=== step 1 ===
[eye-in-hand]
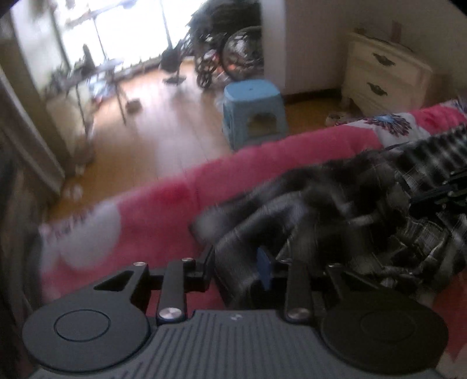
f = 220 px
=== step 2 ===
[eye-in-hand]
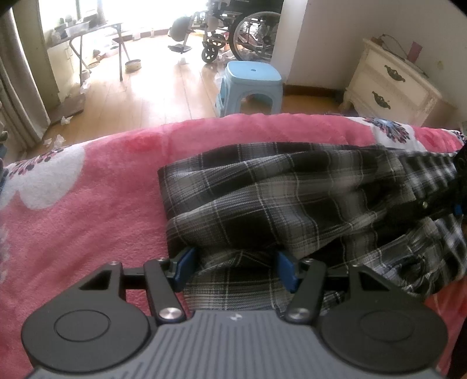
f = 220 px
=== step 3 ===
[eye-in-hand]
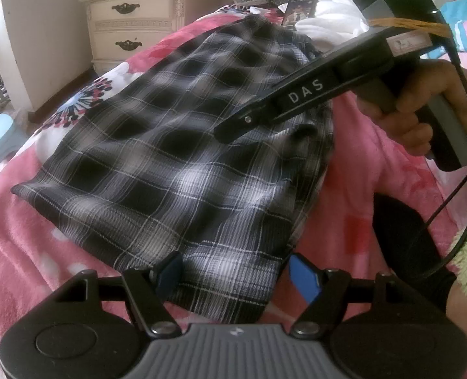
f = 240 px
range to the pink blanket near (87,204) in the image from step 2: 17 cm.
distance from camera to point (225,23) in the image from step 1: 115 cm.
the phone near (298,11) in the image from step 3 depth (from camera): 46 cm.
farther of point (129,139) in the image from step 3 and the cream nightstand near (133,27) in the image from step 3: The cream nightstand near (133,27) in the image from step 3.
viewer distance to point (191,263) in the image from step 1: 10 cm.
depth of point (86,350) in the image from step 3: 4 cm.
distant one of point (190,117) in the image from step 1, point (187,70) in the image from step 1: Point (187,70) in the image from step 1.
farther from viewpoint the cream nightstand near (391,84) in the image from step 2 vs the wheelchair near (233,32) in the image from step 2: The wheelchair.
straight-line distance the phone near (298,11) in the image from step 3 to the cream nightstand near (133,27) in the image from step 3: 73 cm.
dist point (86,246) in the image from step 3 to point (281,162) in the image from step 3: 17 cm.
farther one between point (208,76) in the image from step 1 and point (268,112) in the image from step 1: Point (208,76) in the image from step 1.
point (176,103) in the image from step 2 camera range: 113 cm.
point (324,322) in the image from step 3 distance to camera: 6 cm.
